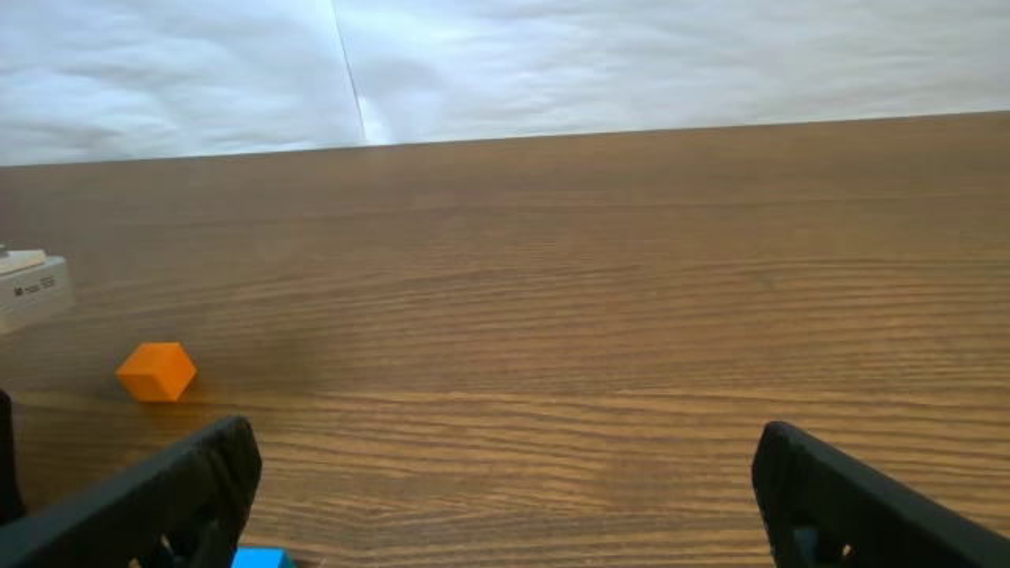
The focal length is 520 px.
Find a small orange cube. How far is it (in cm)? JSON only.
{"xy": [155, 371], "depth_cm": 30.8}
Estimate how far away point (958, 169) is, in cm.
45.9
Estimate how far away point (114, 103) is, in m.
0.618
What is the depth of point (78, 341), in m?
0.376
